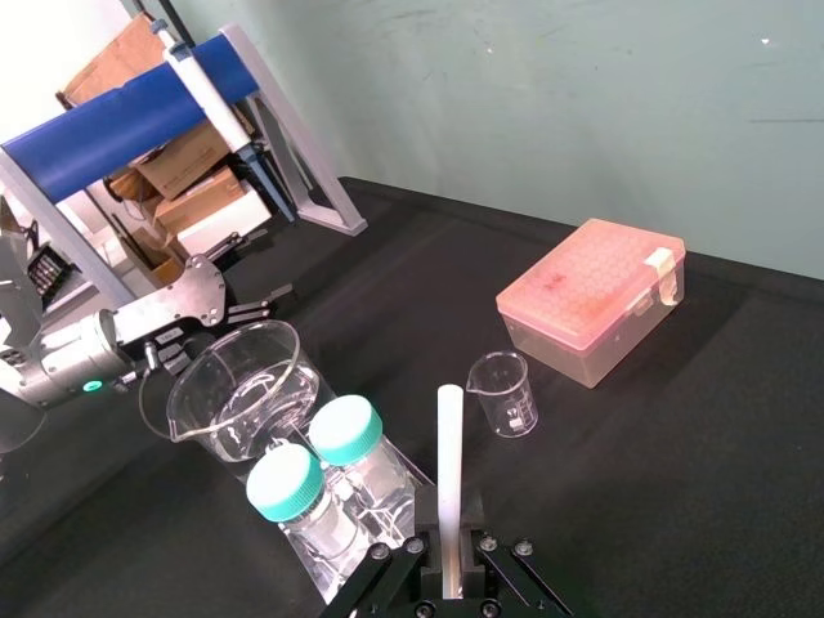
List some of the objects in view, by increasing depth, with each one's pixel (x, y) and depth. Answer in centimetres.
- bottle with teal cap: [286, 486], 22.7 cm
- bottle with teal cap: [346, 433], 23.8 cm
- pink plastic box: [582, 308], 34.6 cm
- small glass beaker: [500, 380], 35.2 cm
- small glass beaker: [255, 386], 36.0 cm
- blue paper roll: [102, 135], 52.5 cm
- cardboard box: [135, 50], 154.6 cm
- cardboard box: [207, 197], 175.0 cm
- cardboard box: [174, 168], 176.9 cm

